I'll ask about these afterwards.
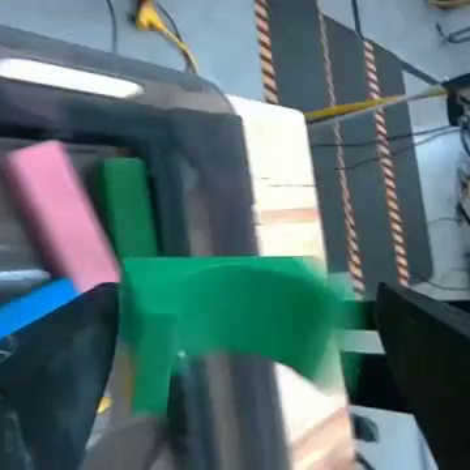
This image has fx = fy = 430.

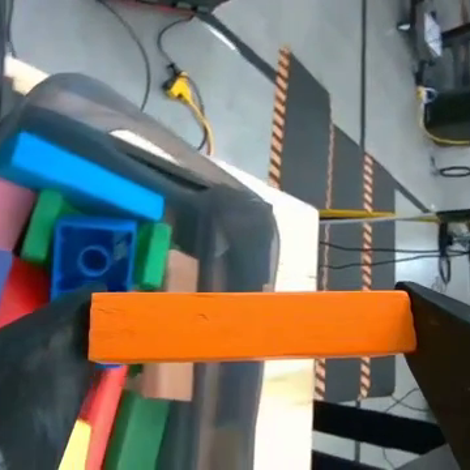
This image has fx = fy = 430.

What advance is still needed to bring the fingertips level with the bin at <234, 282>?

158mm

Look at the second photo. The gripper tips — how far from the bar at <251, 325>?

21mm

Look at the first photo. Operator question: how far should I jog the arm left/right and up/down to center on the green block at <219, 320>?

10mm left, then 3mm down

